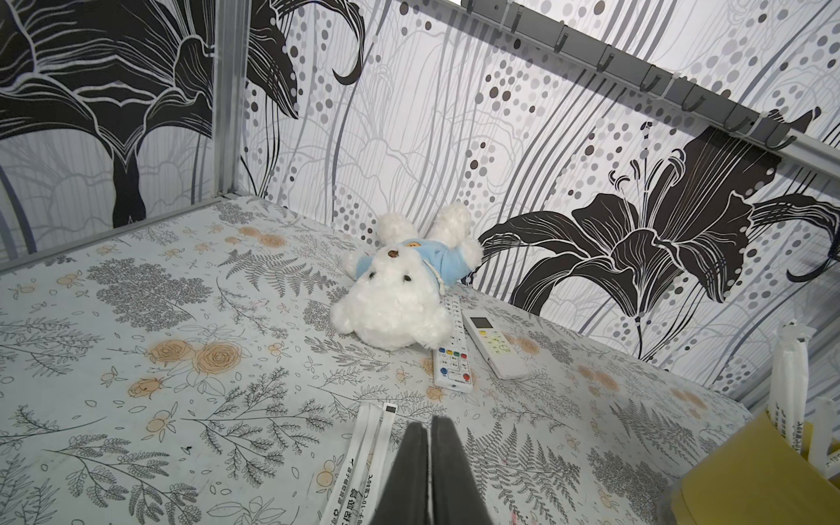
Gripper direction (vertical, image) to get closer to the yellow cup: down.
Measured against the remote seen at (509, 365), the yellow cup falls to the right in the image.
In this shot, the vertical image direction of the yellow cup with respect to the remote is down.
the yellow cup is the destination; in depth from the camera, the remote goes closer
